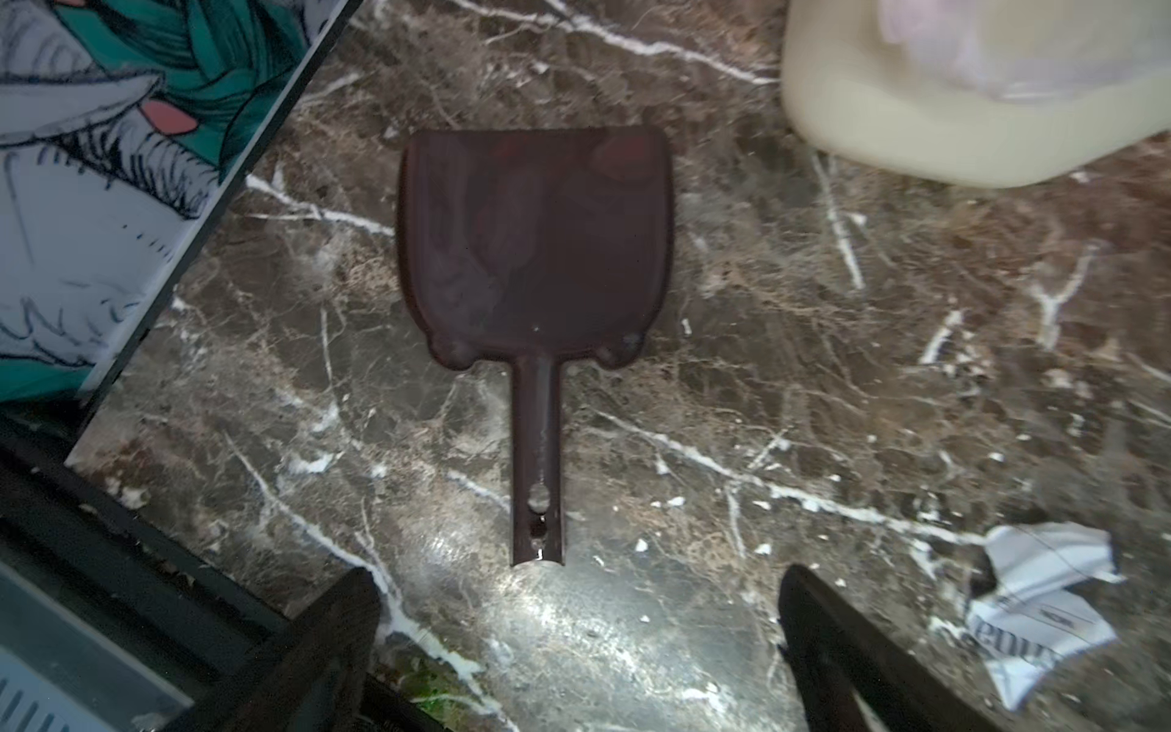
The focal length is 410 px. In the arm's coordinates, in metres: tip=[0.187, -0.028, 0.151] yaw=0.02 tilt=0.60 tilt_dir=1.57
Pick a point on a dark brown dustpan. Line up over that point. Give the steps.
Dark brown dustpan: at (587, 196)
Where the gripper would land: (566, 483)
Offset right in the picture ≈ 0.014 m
Offset up in the picture ≈ 0.165 m
Picture right, in the arm's axes = (cos(yaw), sin(yaw)) = (cos(0.02), sin(0.02)) = (1.000, 0.020)
Picture up, in the arm's axes = (-sin(yaw), cos(yaw)) = (-0.020, 1.000)
Move = offset right * picture right + offset up * picture up = 0.014 * (1.000, 0.020) + 0.165 * (-0.020, 1.000) = (0.011, 0.165) m
Target = tip + move = (0.187, -0.028) + (0.011, 0.165) = (0.198, 0.137) m
Length of the move = sqrt(0.011^2 + 0.165^2) = 0.165 m
Lined up already (within 0.02 m)? 0.165 >= 0.02, so no
